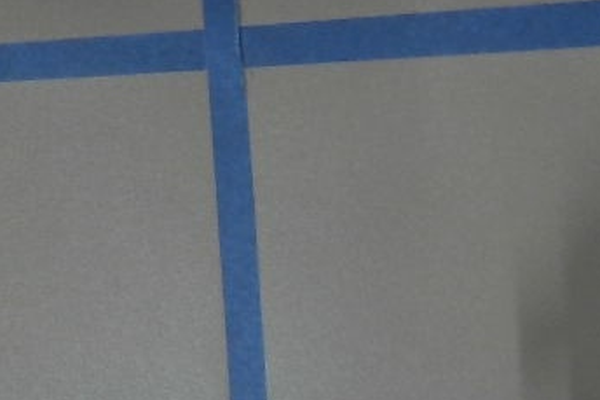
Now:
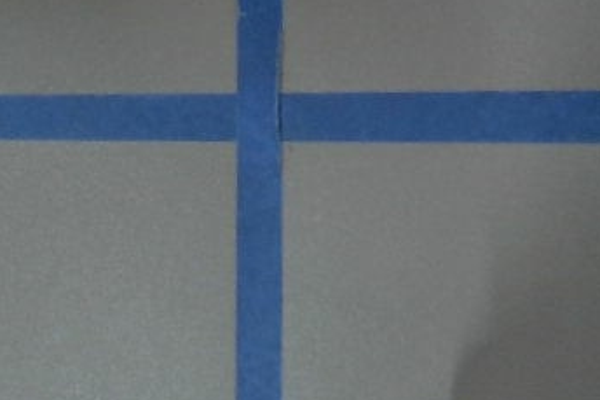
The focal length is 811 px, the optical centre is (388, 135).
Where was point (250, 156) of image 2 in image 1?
[219, 82]
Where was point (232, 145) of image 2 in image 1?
[203, 74]
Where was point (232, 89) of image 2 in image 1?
[200, 26]
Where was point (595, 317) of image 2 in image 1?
[510, 199]
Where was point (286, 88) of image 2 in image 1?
[245, 21]
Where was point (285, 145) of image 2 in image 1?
[247, 71]
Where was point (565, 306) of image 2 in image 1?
[485, 191]
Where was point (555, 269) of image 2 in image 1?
[475, 161]
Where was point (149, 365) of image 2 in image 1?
[149, 262]
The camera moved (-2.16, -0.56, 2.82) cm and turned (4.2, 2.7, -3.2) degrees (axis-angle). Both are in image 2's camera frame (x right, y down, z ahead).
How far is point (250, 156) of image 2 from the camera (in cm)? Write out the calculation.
Same point in image 1: (219, 82)
Lens distortion: small
Without the rotation = (219, 82) rotated by (-4.2, -2.7, 3.2) degrees = (181, 131)
Parallax in x = 181 - 250 = -69 px
Pixels from centre = 181 - 388 = -207 px
Depth = (focal length × move right - pixels from centre × move ahead) / parallax = (811 × (-2.16) - (-207) × 2.82) / (-69) = (-1751.76 - (-583.74)) / (-69) = -1168.02 / (-69) = 16.9 cm
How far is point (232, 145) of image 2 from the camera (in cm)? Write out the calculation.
Same point in image 1: (203, 74)
Lens distortion: small
Without the rotation = (203, 74) rotated by (-4.2, -2.7, 3.2) degrees = (165, 122)
Parallax in x = 165 - 232 = -67 px
Pixels from centre = 165 - 388 = -223 px
Depth = (focal length × move right - pixels from centre × move ahead) / parallax = (811 × (-2.16) - (-223) × 2.82) / (-67) = (-1751.76 - (-628.86)) / (-67) = -1122.9 / (-67) = 16.8 cm
